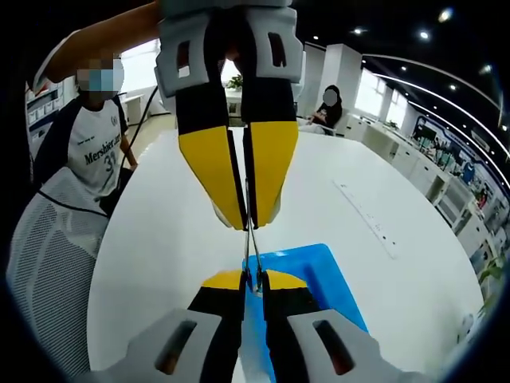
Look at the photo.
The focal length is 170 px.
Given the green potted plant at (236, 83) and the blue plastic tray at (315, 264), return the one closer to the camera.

blue plastic tray

